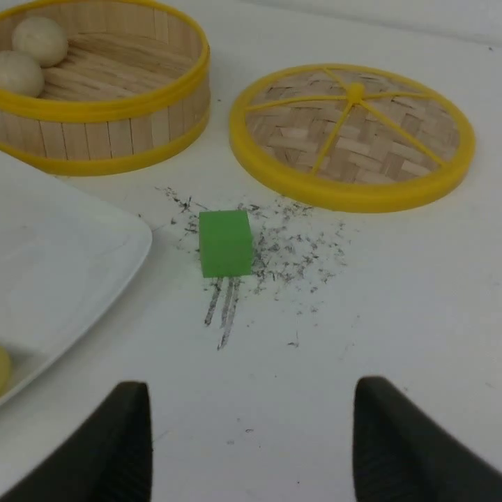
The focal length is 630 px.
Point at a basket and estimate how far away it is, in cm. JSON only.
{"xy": [117, 116], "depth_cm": 50.3}
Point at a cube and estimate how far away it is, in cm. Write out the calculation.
Location: (226, 234)
Opposite edges: (224, 210), (227, 276)
Size in pixels = sqrt((227 - 224)^2 + (276 - 210)^2) = 66 px
Physical size ≈ 4.7 cm
Depth = focal length * physical size / size in pixels = 630 * 4.7 / 66 = 44.9 cm
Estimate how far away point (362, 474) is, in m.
0.112
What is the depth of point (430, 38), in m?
0.753
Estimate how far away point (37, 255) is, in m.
0.457
